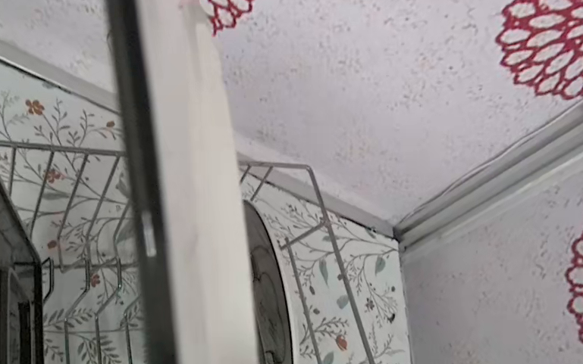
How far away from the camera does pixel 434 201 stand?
746mm

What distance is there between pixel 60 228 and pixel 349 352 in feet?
1.122

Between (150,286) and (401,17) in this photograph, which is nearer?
(150,286)

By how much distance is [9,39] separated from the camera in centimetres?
52.7

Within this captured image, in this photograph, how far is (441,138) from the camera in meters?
0.660

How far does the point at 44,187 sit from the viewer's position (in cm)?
46.4

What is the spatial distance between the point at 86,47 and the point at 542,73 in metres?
0.500

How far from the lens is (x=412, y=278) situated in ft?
2.541

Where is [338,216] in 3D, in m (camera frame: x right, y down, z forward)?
(0.057, 0.044, 0.693)

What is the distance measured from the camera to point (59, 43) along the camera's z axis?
1.794 ft

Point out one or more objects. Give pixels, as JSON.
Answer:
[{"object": "round white plate", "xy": [276, 320]}, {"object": "thin dark-edged plate", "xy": [177, 210]}]

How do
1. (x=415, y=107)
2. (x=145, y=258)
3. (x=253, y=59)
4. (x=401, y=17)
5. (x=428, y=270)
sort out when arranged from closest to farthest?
(x=145, y=258)
(x=401, y=17)
(x=253, y=59)
(x=415, y=107)
(x=428, y=270)

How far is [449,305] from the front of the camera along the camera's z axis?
703 millimetres

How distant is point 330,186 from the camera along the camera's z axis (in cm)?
73.3

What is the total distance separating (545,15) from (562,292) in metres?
0.272

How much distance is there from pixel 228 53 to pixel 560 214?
0.412 meters

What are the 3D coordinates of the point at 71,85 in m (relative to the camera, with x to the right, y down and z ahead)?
(-0.247, -0.101, 0.541)
